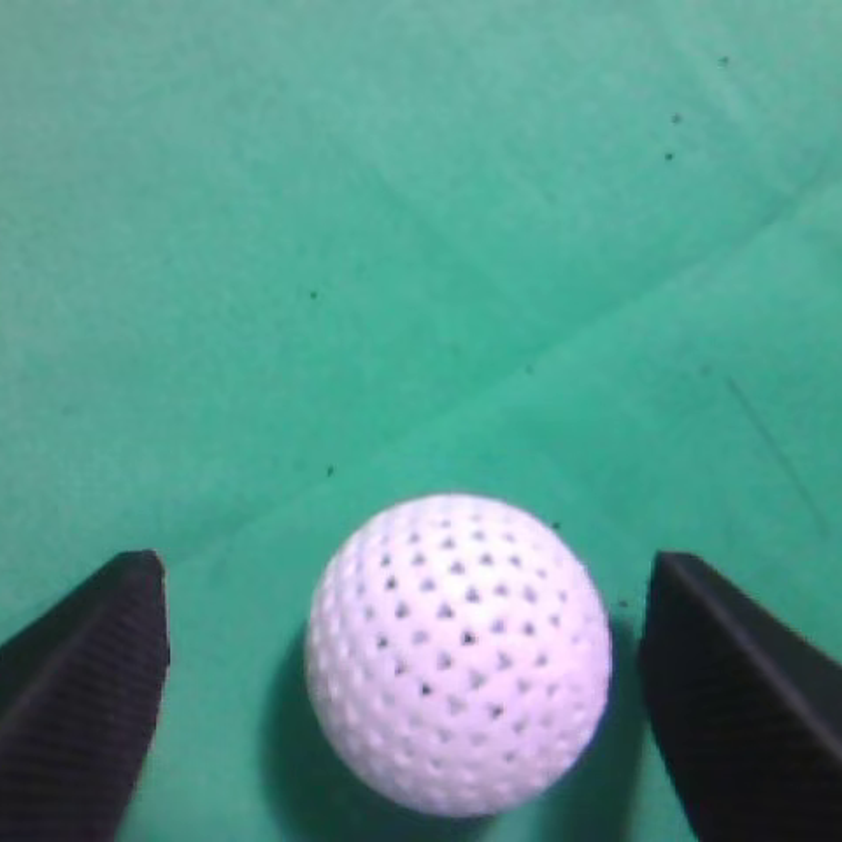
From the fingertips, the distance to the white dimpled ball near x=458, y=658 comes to 23mm.
